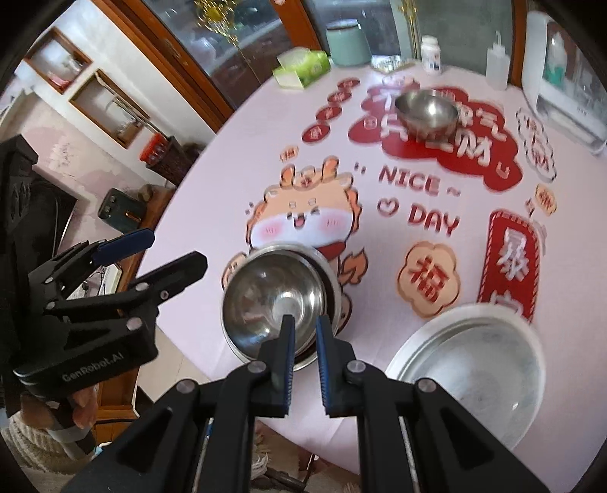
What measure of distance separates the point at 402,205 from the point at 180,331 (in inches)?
16.19

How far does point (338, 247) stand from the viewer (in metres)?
0.306

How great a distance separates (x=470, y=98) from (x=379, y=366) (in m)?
0.555

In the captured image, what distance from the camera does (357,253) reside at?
29.4cm

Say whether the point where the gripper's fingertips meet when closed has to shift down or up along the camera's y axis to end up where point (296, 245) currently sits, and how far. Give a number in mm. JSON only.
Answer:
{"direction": "up", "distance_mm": 54}

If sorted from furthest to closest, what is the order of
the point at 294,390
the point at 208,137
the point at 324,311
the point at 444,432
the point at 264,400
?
the point at 208,137 → the point at 294,390 → the point at 324,311 → the point at 264,400 → the point at 444,432

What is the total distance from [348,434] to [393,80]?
26.64 inches

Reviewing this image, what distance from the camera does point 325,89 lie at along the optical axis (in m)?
0.452

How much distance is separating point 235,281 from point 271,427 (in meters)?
0.204

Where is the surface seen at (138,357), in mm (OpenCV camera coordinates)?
(-73, 42, 76)

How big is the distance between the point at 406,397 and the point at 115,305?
0.414ft

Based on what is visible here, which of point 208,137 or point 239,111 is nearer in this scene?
point 239,111

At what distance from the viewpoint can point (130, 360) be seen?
0.074 m

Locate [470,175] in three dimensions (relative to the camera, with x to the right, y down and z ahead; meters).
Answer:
(0.253, -0.130, 0.269)

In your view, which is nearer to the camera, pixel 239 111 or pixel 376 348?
pixel 376 348

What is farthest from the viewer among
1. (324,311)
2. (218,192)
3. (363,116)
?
(218,192)

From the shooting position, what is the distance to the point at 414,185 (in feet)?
0.975

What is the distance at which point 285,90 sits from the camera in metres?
0.510

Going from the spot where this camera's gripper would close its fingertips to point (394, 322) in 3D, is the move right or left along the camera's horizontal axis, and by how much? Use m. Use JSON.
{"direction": "right", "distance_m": 0.104}

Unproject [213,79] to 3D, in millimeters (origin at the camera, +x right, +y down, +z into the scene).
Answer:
(-471, -944, 858)

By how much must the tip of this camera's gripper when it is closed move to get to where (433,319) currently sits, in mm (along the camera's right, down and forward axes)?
(139, 27, 90)

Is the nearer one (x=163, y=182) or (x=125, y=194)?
(x=125, y=194)

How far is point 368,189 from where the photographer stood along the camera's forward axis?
319 mm

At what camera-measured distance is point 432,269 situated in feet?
0.833

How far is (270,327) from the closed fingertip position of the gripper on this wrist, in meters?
0.140

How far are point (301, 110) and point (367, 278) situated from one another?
1.332 ft

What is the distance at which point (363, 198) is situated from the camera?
318mm
